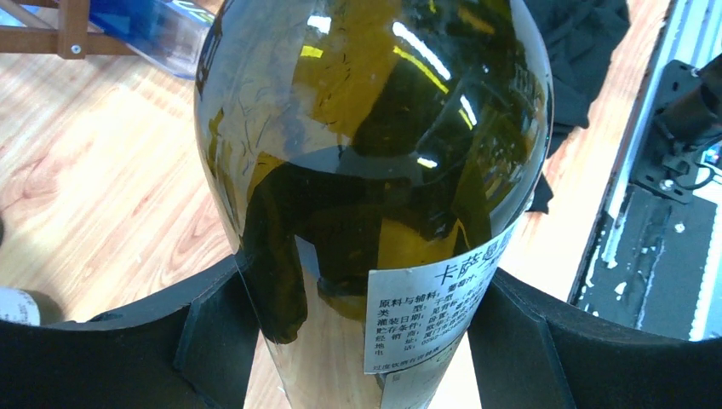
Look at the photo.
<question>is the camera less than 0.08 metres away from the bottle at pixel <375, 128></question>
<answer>Yes.</answer>
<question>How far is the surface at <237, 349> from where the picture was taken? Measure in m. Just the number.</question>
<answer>0.108</answer>
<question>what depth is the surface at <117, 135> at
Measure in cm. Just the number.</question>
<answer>40.4</answer>
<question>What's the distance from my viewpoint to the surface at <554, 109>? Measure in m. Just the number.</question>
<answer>0.372</answer>
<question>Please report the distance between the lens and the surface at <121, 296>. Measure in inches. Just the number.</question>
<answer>14.0</answer>
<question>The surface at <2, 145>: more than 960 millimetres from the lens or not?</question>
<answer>No.</answer>
